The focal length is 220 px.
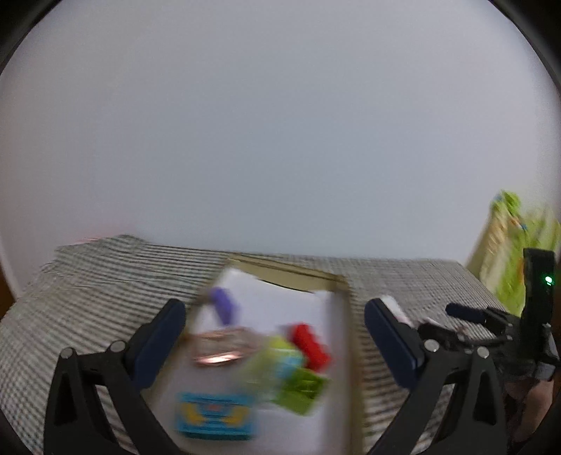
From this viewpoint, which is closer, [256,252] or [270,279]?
[270,279]

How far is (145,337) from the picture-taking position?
2.63 inches

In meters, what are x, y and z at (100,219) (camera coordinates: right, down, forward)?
(-0.384, -0.043, 0.362)

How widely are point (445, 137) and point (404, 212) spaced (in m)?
0.220

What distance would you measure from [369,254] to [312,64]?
40.3cm

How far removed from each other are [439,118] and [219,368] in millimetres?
588

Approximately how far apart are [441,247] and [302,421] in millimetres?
573

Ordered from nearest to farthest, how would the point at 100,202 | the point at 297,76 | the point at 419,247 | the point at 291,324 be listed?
the point at 291,324 → the point at 297,76 → the point at 100,202 → the point at 419,247

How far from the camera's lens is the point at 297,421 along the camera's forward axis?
0.130 meters

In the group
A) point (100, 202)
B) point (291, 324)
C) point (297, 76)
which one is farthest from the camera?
point (100, 202)

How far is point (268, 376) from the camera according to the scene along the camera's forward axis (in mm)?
145

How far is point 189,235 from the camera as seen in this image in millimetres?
402

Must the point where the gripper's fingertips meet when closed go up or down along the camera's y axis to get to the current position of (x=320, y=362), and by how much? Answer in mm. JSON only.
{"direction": "down", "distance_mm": 74}

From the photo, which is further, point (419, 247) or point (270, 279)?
point (419, 247)

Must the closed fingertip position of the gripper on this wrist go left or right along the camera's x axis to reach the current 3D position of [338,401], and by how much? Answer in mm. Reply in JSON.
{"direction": "right", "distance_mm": 60}

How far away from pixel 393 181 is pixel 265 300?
342 millimetres

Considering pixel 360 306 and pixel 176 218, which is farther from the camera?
pixel 176 218

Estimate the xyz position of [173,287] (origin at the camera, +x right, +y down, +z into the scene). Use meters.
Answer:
(-0.138, 0.068, 0.271)

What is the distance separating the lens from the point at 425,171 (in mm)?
374

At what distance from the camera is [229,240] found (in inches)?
16.37

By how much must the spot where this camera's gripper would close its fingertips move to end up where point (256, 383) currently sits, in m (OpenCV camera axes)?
(-0.013, 0.078, 0.009)

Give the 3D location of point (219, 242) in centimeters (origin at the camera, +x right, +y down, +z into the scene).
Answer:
(-10.7, 0.7, 41.6)

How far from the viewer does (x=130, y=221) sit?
0.375m

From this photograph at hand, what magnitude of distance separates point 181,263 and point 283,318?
18.9 cm

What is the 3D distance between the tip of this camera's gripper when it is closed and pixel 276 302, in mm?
147

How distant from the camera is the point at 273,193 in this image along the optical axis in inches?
15.05

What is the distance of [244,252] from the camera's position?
42.9cm
